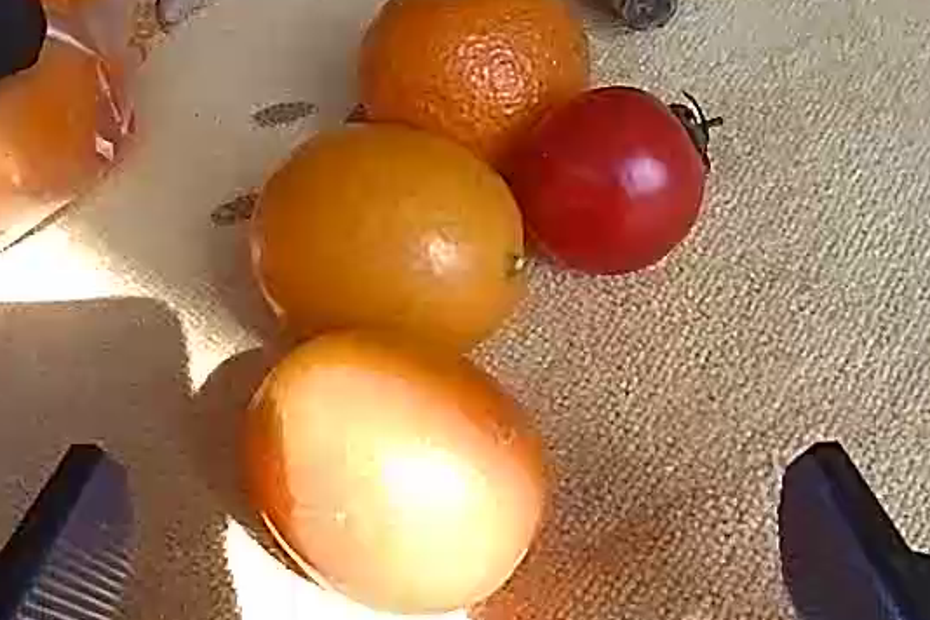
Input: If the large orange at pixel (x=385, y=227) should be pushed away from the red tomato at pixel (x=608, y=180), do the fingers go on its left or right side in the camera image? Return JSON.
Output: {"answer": "right"}
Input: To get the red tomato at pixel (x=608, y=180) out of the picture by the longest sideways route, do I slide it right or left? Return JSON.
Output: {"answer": "left"}
